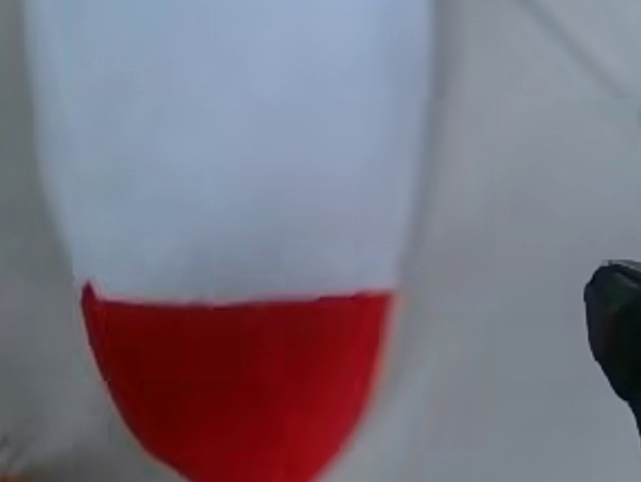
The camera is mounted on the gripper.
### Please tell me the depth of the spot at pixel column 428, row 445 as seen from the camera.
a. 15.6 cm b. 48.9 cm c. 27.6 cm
a

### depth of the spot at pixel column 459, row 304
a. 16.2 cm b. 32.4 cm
a

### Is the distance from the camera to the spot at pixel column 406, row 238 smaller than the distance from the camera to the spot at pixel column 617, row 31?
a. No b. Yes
b

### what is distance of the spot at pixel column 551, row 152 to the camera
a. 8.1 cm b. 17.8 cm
b

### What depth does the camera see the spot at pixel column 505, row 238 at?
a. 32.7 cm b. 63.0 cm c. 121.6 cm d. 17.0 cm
d

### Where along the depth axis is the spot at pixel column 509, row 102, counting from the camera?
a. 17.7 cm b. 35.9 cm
a

